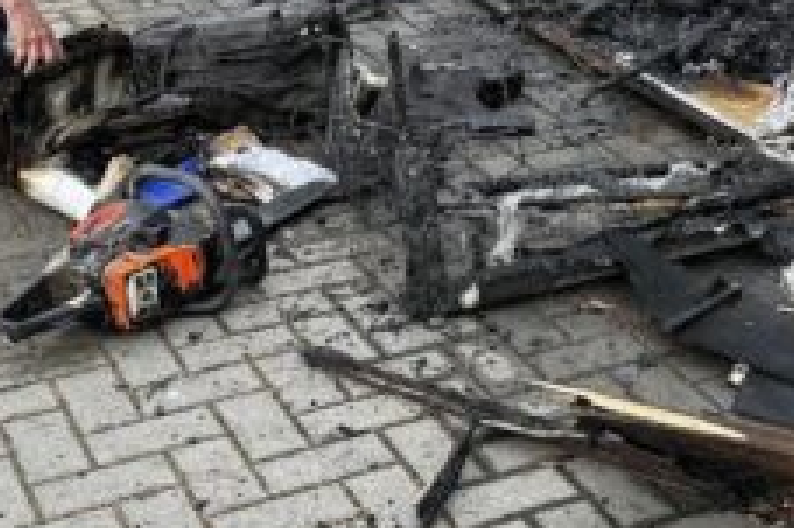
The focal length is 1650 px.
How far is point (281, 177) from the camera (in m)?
5.172
